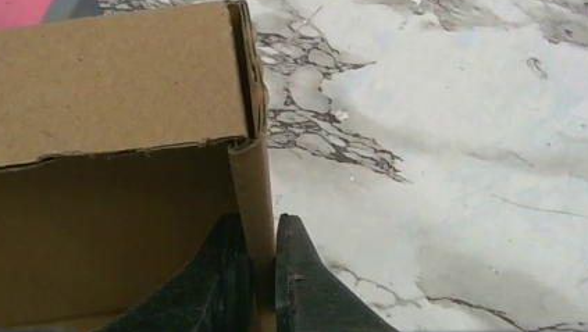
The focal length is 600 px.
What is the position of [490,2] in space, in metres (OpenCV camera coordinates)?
(0.090, -0.076, 0.277)

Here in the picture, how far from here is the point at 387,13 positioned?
0.273m

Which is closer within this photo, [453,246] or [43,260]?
[43,260]

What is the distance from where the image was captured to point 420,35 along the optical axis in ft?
0.875

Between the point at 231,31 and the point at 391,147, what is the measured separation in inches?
5.92

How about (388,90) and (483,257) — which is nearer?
(483,257)

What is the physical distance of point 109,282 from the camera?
17.1cm

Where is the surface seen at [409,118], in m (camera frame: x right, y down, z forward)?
(0.047, -0.019, 0.244)

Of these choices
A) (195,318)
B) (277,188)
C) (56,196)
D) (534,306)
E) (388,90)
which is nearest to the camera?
(195,318)

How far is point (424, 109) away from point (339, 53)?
0.045 metres

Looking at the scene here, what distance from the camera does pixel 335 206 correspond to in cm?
22.5

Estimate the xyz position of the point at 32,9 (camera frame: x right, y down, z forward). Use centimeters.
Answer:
(-10.8, -6.5, 24.7)

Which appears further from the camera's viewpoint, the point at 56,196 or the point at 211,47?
the point at 56,196

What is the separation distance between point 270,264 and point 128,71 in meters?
0.049

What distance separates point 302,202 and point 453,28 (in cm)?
11.0

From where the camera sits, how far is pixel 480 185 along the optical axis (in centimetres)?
22.9

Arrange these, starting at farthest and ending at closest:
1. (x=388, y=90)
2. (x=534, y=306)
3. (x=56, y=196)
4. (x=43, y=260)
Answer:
(x=388, y=90) > (x=534, y=306) > (x=43, y=260) > (x=56, y=196)

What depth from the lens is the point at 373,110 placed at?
0.246 meters

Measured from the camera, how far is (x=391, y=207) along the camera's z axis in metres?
0.224

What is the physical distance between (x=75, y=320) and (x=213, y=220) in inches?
2.49

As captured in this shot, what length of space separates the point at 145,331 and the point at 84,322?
0.385ft

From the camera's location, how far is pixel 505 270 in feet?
0.695

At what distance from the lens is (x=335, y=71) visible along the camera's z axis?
0.257 m
